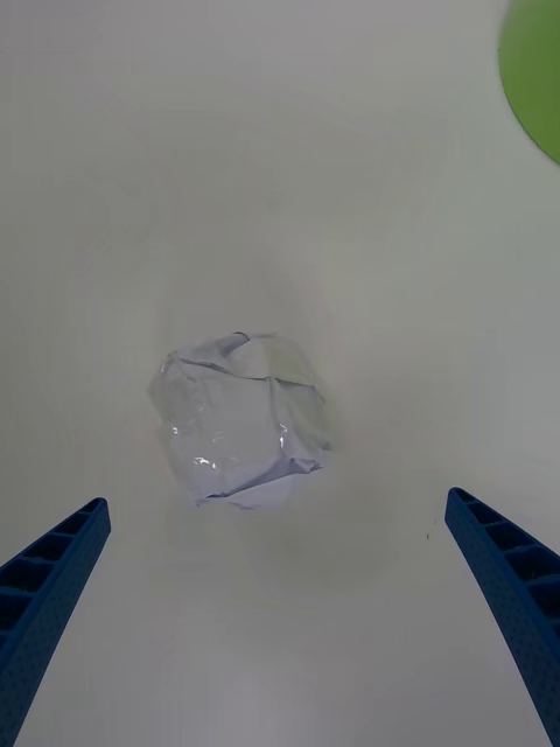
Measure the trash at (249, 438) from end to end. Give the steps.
Real size ≈ 6.9 cm
Opposite edges: (222, 338), (267, 505)
Apparent size = √((267 − 222)² + (505 − 338)²) = 173 px
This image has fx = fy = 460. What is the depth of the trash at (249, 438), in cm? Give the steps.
Depth = focal length × real size ÷ apparent size = 460 × 6.9 ÷ 173 = 18.3 cm
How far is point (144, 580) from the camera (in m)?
0.222
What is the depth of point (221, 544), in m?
0.227
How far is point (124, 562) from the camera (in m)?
0.222
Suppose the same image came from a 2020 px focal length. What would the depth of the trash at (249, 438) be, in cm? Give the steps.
Depth = focal length × real size ÷ apparent size = 2020 × 6.9 ÷ 173 = 80.6 cm
